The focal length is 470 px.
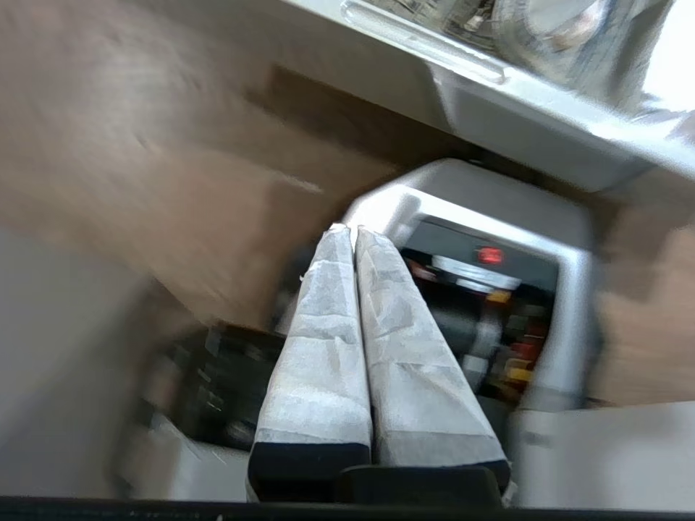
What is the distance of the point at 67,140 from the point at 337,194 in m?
0.519

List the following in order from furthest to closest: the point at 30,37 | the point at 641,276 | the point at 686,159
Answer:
the point at 641,276 → the point at 30,37 → the point at 686,159

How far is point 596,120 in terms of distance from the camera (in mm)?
355

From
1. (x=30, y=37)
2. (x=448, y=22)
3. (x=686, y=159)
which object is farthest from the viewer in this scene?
(x=30, y=37)

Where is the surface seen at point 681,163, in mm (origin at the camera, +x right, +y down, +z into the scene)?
(245, -71, 366)

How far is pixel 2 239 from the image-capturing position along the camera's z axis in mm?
810

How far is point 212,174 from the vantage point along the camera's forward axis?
0.893m

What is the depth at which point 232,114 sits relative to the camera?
88.0 centimetres

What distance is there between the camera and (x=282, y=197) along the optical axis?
36.50 inches

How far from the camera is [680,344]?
3.846ft

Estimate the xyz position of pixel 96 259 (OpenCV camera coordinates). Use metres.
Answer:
(-0.488, -0.002, 0.879)

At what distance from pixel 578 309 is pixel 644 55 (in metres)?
0.423

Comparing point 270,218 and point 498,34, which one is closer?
point 498,34

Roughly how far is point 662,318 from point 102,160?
49.92 inches

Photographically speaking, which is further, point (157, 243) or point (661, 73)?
point (157, 243)

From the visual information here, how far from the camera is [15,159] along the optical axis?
32.62 inches

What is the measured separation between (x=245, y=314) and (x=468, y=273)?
459 millimetres

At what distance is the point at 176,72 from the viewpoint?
847 millimetres

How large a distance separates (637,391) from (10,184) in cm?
145.1

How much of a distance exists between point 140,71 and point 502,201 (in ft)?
2.202

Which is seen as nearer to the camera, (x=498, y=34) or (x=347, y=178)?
(x=498, y=34)

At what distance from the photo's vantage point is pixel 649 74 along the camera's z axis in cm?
53.3

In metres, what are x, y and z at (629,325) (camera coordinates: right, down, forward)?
(0.650, 0.151, 1.135)
